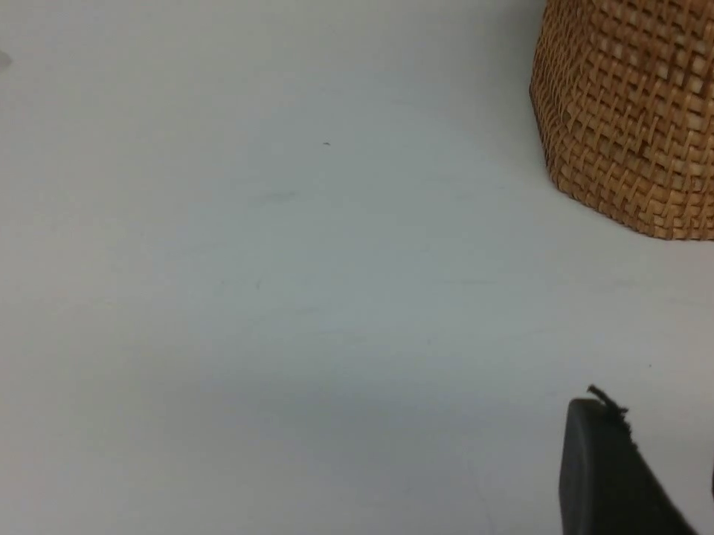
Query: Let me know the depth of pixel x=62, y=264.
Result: ~11.6 in
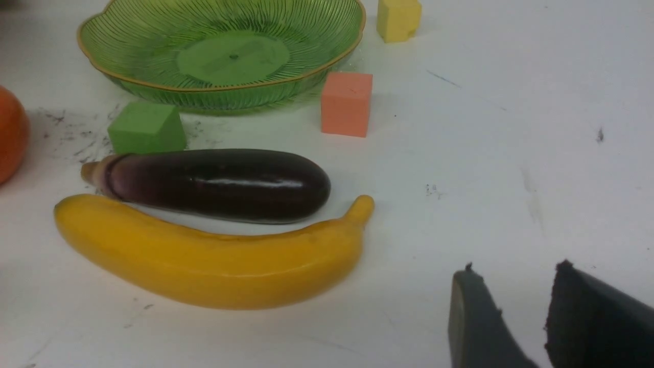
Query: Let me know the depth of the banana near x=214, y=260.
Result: ~9.1 in
